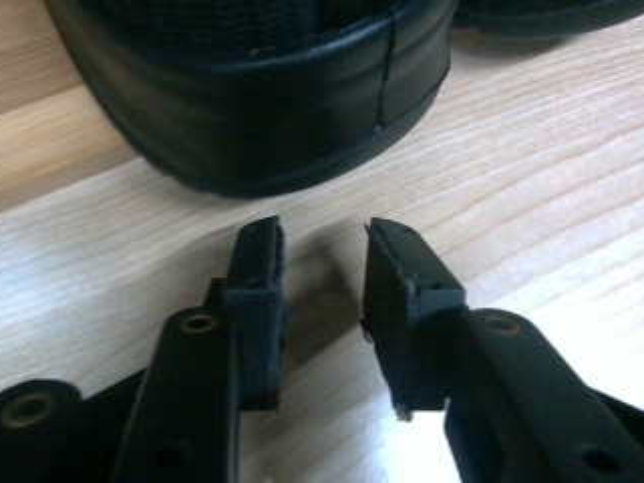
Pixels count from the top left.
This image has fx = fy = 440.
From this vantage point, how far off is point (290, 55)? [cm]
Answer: approximately 6.8 centimeters
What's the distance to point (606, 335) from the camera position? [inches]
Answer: approximately 4.8 inches
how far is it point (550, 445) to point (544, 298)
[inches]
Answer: approximately 3.2 inches
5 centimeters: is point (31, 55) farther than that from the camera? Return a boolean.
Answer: true
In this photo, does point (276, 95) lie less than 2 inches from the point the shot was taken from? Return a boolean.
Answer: false
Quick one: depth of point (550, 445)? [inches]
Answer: approximately 1.9 inches
